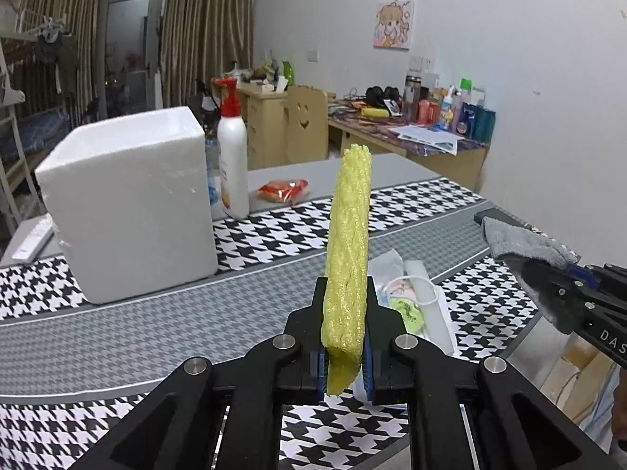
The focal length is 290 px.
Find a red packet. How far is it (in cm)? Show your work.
Location: (284, 189)
Endpoints: (258, 192), (305, 190)
Span in pixels = √((305 − 258)² + (192 − 190)²) = 47 px
True span ≈ 8.0 cm
Depth = focal length × true span ÷ span in pixels = 290 × 8.0 ÷ 47 = 49.4 cm
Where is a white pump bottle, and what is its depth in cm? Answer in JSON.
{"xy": [232, 165], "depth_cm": 36.5}
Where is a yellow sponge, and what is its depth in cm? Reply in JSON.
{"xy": [348, 259], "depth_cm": 9.1}
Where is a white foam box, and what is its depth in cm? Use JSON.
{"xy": [129, 203], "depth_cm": 20.6}
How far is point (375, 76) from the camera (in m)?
1.647
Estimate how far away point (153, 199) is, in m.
0.219
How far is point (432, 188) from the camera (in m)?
0.586
